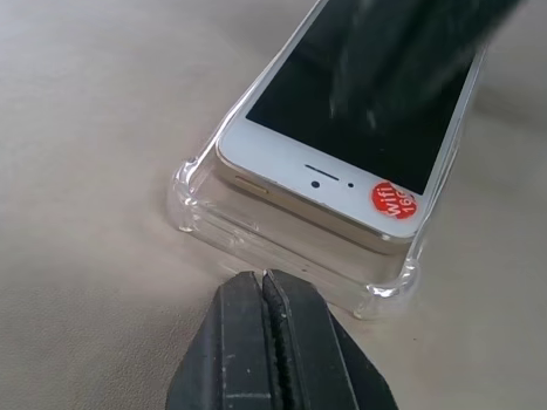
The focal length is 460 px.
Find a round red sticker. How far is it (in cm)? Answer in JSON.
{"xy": [395, 203], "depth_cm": 10.9}
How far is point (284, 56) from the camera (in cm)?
14.7
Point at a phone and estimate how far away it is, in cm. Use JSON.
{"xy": [366, 185], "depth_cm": 11.1}
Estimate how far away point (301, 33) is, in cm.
15.1
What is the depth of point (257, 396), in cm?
6.0
